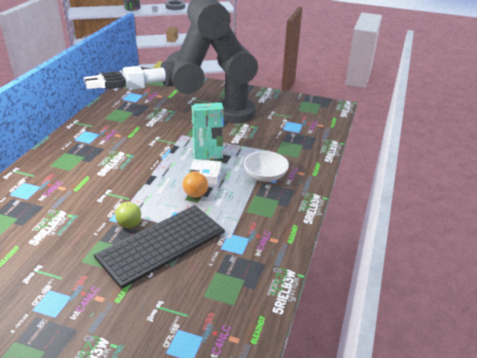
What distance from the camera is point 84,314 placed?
1044 mm

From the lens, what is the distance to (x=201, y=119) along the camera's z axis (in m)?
1.45

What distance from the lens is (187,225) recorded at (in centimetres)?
125.5

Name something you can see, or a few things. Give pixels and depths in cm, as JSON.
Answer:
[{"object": "box", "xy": [208, 130], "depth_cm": 147.6}]

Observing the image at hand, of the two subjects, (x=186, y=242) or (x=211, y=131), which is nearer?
(x=186, y=242)

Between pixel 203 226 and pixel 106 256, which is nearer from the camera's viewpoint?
pixel 106 256

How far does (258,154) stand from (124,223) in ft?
1.58

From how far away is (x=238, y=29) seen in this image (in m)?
4.53

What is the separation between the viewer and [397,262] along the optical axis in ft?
7.04

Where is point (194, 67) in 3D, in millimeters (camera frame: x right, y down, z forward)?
(-141, -360, 1581)

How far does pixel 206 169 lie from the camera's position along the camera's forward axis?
4.723 feet

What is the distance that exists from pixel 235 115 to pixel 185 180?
1.453 feet

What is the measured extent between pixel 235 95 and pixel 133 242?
2.332 feet

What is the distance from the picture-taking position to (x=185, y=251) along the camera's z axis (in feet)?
3.90

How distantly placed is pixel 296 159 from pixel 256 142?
15.7 centimetres

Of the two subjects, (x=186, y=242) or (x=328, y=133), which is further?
(x=328, y=133)

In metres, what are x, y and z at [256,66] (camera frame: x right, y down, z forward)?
(0.061, -0.375, 1.634)

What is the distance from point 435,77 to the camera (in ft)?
12.36
